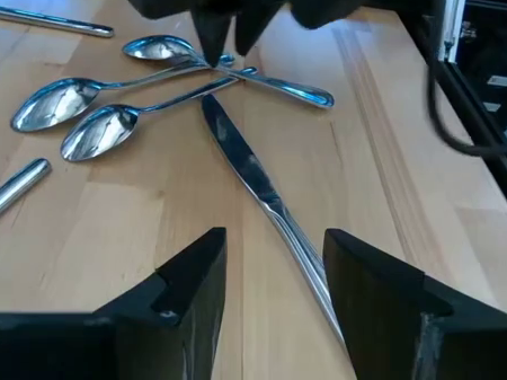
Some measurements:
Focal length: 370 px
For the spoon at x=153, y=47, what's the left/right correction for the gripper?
3.0 in to the left
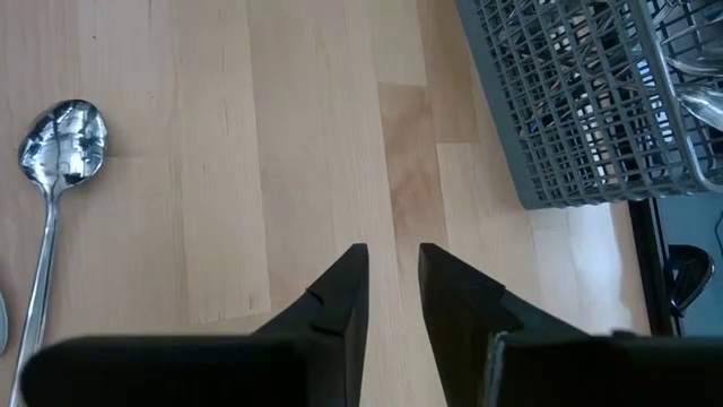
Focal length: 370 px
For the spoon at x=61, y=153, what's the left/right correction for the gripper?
6.7 in to the left
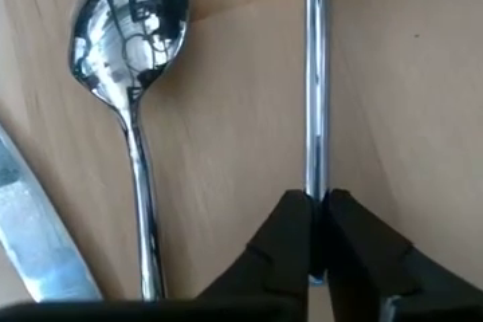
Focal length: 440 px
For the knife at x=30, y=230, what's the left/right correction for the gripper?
3.0 in to the left
